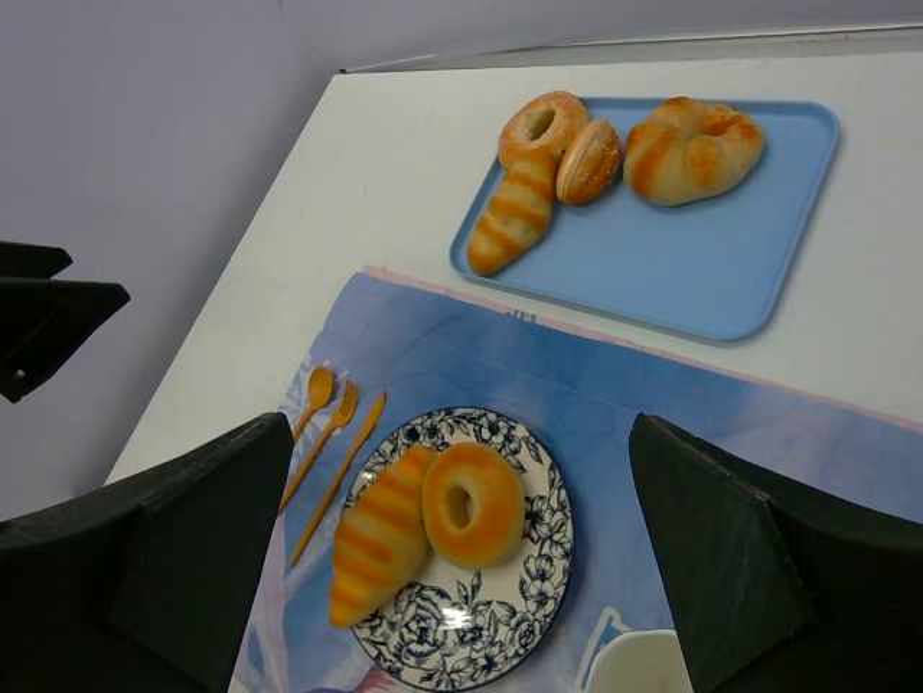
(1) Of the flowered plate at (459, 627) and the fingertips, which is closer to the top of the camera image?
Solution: The fingertips are nearer the top of the camera image than the flowered plate at (459, 627).
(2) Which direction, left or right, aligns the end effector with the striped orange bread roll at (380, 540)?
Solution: Left for the striped orange bread roll at (380, 540).
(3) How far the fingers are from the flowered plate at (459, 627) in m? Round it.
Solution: 0.34 metres in a straight line.
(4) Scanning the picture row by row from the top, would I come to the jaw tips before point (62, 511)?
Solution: Yes.
